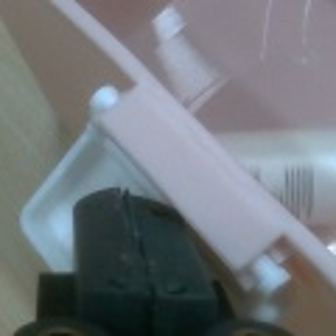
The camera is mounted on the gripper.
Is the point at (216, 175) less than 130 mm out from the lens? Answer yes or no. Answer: yes
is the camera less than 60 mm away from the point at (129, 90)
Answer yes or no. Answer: no
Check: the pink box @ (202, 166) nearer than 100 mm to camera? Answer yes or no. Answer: yes
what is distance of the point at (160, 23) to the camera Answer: 255 mm
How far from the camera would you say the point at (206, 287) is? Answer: 78 mm
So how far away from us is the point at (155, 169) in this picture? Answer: 83 mm
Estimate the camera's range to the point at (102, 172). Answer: 94 mm
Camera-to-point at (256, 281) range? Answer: 81 mm
